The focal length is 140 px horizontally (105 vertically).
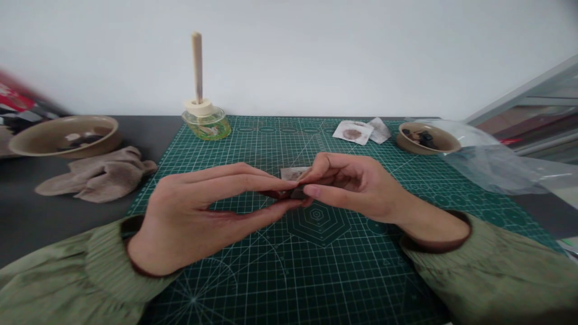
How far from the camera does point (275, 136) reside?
302 mm

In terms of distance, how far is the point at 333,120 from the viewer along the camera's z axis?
1.185ft

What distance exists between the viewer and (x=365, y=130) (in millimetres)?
315

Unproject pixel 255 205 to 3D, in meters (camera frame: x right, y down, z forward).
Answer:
(-0.033, 0.061, 0.151)

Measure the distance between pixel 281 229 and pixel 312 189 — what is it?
103 millimetres

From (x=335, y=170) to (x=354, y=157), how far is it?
0.029 meters

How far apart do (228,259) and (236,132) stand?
275mm

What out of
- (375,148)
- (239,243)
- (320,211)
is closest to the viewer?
(239,243)

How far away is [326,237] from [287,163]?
154mm

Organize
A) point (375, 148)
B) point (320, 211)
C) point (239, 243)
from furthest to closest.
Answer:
1. point (375, 148)
2. point (320, 211)
3. point (239, 243)

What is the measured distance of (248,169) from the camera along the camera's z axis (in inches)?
4.94

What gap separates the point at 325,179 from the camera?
0.166 meters

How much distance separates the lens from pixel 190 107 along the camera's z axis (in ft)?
0.736

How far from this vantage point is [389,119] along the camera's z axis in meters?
0.392

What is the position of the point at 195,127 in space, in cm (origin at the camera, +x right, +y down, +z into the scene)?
(-15.6, -8.2, 24.1)

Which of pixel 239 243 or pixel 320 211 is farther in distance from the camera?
pixel 320 211

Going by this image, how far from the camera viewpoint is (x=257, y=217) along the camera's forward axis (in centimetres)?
11.9

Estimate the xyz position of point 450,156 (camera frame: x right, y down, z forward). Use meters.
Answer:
(0.360, -0.021, 0.309)

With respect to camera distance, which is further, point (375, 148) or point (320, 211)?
point (375, 148)

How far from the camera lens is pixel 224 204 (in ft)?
0.483

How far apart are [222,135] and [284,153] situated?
0.435ft

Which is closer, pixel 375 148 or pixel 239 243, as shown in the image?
pixel 239 243

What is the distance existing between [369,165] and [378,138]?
0.227 metres
